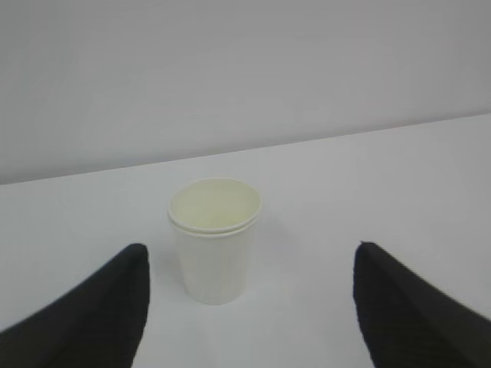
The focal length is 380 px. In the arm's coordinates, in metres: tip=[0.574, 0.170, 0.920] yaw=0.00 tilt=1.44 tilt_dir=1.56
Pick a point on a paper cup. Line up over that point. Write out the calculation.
Paper cup: pixel (215, 238)
Going straight down, the gripper lands: below the picture
Gap right in the picture: about -0.020 m
Gap up in the picture: about 0.120 m
Picture right, in the arm's axes = (cos(yaw), sin(yaw)) = (cos(0.00), sin(0.00)) = (1.000, 0.000)
Picture up, in the arm's axes = (-sin(yaw), cos(yaw)) = (0.000, 1.000)
Move = gap right * picture right + gap up * picture up = -0.020 * (1.000, 0.000) + 0.120 * (0.000, 1.000) = (-0.020, 0.120) m
Goal = tip + move = (0.574, 0.170) + (-0.020, 0.120) = (0.554, 0.290) m
Length of the move = sqrt((-0.020)^2 + 0.120^2) = 0.122 m
Lined up to begin with (within 0.02 m)? 0.122 >= 0.02, so no
